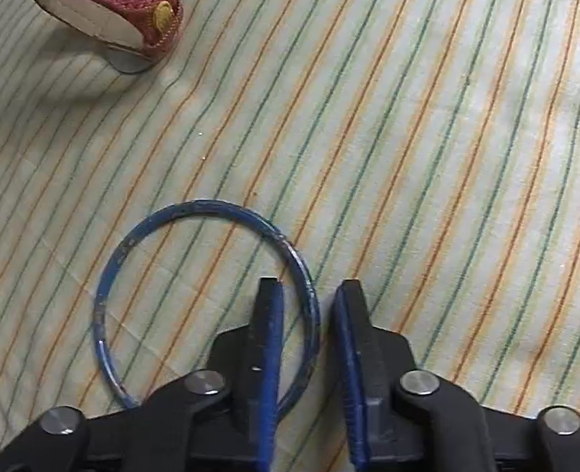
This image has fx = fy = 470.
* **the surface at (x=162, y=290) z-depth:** 0.136 m.
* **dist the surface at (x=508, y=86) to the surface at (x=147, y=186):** 0.116 m.
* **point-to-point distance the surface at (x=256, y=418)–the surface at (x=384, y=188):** 0.075 m.
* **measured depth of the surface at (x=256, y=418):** 0.076 m.
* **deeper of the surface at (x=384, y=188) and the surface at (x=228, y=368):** The surface at (x=384, y=188).
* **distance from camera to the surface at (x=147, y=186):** 0.145 m.
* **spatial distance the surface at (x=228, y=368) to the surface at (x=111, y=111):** 0.108 m.
